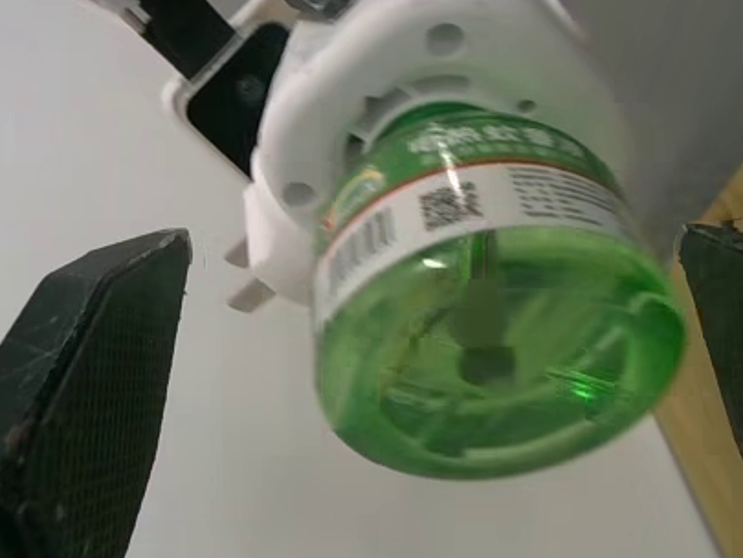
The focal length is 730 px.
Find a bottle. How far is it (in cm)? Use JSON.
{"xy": [503, 237], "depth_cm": 8.2}
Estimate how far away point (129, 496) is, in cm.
7.7
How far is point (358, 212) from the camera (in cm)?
9.6
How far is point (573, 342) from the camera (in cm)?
9.3
